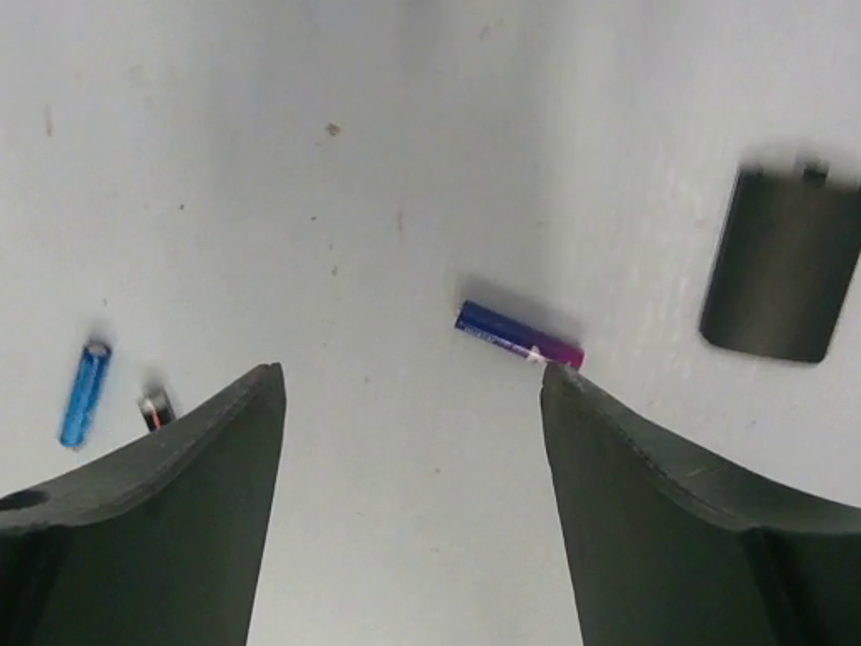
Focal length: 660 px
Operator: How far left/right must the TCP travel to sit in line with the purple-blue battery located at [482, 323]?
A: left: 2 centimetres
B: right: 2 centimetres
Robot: B
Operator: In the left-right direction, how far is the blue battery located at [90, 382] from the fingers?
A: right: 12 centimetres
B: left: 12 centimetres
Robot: B
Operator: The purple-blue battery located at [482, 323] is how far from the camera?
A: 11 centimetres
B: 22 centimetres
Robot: B
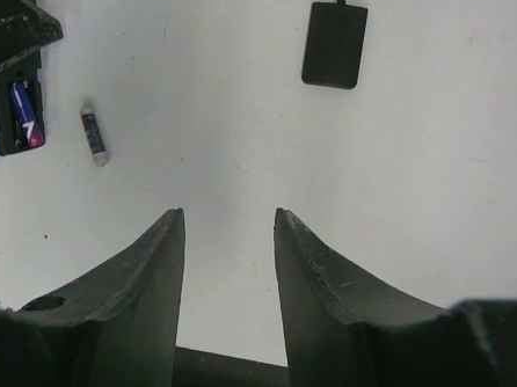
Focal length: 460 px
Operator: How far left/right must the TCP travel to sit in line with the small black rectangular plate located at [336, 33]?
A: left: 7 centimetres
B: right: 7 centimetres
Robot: B
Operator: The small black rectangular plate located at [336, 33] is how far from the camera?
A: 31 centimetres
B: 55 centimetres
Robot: A
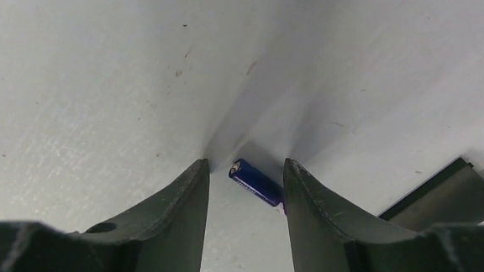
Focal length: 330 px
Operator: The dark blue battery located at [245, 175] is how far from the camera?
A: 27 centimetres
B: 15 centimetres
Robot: B
